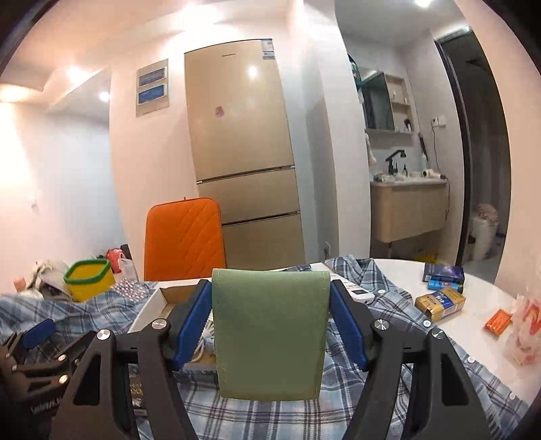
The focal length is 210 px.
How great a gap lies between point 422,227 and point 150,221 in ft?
5.771

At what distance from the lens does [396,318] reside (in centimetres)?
21.8

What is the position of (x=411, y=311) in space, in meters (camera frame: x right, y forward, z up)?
(0.211, 0.240, -0.124)

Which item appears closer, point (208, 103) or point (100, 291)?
point (100, 291)

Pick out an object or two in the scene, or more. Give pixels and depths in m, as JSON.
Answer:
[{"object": "folded green cloth", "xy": [271, 342], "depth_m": 0.110}]

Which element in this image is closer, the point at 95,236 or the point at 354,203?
the point at 354,203

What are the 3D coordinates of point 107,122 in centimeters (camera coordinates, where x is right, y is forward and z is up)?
(-276.0, 235.5, 180.2)

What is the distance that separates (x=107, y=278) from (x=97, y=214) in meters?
2.998

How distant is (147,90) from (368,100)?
189.7 cm

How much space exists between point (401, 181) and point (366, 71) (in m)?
1.147

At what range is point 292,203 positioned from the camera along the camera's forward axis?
1098 millimetres

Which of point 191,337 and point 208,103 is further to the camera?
point 208,103

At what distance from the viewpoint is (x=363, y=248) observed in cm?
129.6

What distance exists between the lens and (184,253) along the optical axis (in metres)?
0.668

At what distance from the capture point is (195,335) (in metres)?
0.085

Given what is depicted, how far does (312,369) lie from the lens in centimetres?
10.8

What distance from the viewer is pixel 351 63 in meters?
1.009

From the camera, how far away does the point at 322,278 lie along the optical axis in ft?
0.368
